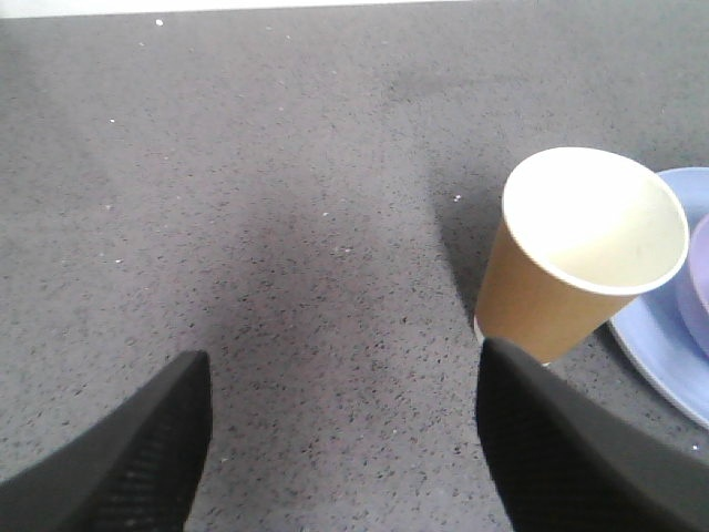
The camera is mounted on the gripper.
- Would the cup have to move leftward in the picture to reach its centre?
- Yes
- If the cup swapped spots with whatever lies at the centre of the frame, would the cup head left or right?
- Left
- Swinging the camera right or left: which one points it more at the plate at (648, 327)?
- Right
